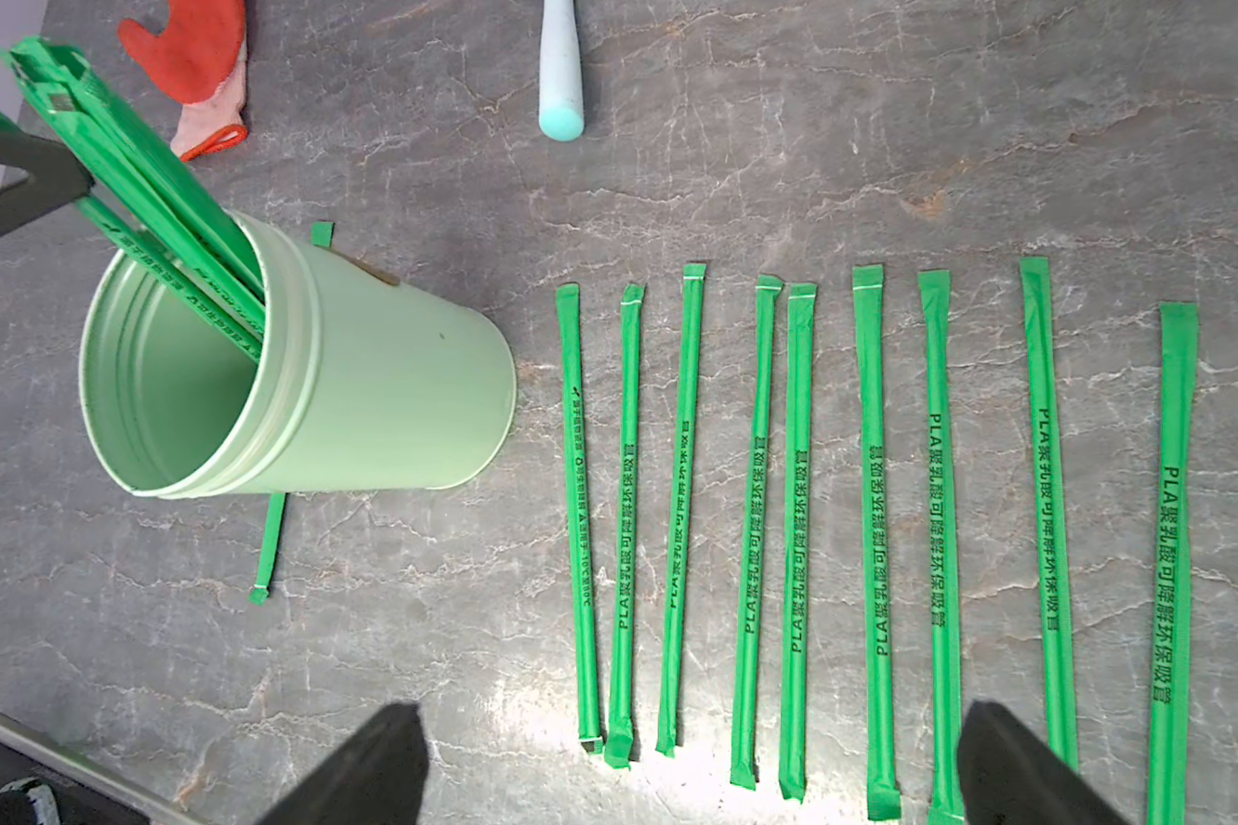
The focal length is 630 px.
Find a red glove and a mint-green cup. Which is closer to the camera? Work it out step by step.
Red glove: at (193, 62), depth ≈ 48.7 cm
Mint-green cup: at (374, 402), depth ≈ 28.1 cm
Compare the depths: 28.1 < 48.7
Closer: mint-green cup
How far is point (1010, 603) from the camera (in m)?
0.278
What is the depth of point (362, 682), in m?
0.376
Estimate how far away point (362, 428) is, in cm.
28.0
